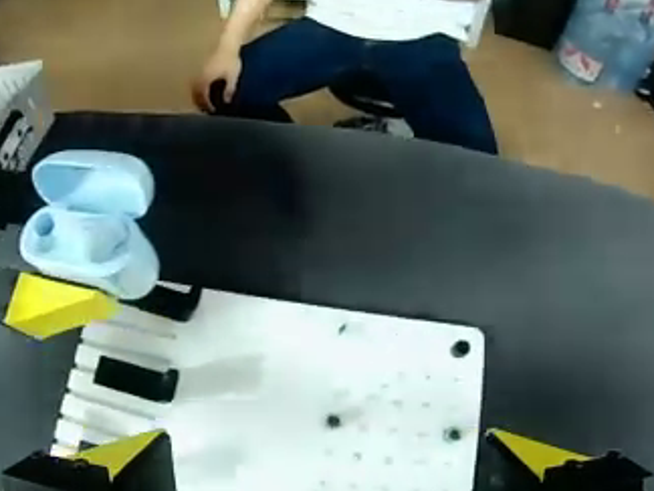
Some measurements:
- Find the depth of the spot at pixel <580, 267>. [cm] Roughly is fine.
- 33cm
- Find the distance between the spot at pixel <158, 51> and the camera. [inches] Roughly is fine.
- 67in
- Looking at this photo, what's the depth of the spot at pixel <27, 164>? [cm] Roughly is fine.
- 38cm
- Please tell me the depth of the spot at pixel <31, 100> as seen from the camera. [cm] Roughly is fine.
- 36cm
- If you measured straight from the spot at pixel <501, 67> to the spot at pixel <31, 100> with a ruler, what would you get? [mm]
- 1772mm
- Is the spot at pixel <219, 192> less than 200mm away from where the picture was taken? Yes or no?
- no
